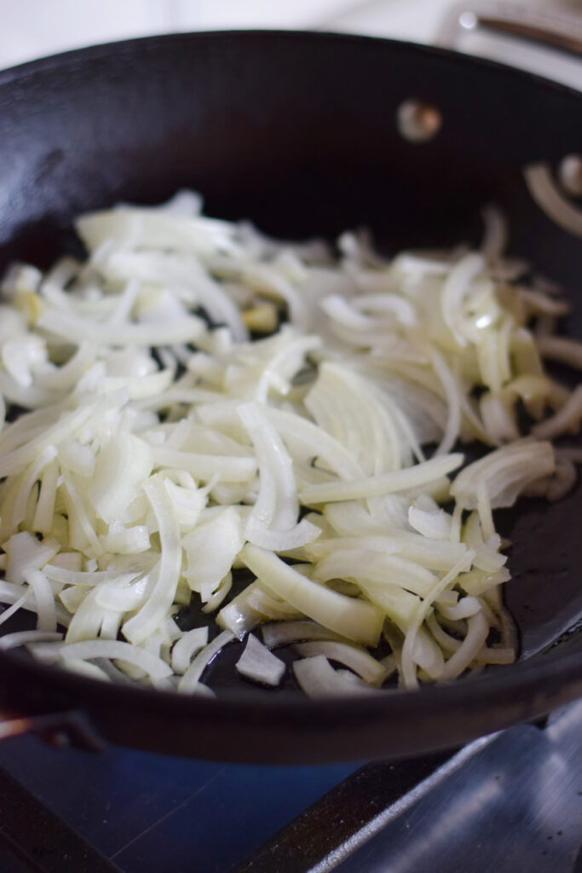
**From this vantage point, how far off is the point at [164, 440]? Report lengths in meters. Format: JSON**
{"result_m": 0.442}

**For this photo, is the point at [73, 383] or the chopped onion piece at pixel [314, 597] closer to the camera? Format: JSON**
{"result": "chopped onion piece at pixel [314, 597]"}

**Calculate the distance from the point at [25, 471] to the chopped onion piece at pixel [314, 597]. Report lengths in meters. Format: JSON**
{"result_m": 0.112}

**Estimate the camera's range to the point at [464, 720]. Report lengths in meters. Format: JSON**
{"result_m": 0.316}

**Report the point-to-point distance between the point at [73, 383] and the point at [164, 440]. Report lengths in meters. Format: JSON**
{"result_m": 0.053}

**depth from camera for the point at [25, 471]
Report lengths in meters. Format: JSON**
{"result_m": 0.426}

